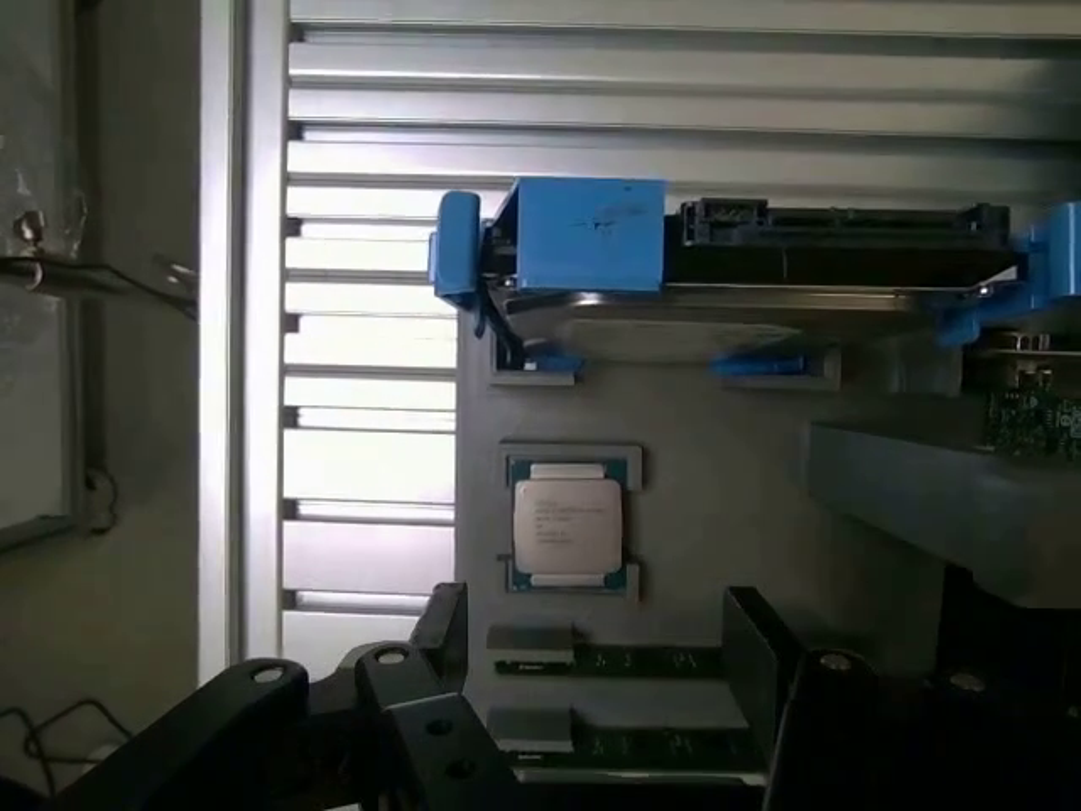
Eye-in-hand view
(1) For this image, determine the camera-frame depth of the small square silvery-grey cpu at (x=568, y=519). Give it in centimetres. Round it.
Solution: Approx. 26 centimeters.
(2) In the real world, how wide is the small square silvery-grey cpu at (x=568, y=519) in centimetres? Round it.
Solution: Approx. 4 centimeters.
